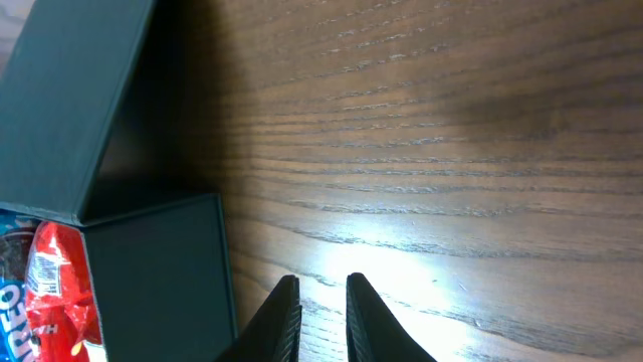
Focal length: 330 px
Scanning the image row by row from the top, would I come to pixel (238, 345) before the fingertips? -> no
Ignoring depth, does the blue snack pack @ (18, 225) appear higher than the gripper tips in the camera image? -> yes
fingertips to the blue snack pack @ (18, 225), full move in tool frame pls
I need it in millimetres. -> left: 217 millimetres, down: 56 millimetres, forward: 124 millimetres
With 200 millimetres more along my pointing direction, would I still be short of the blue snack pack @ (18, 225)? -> no
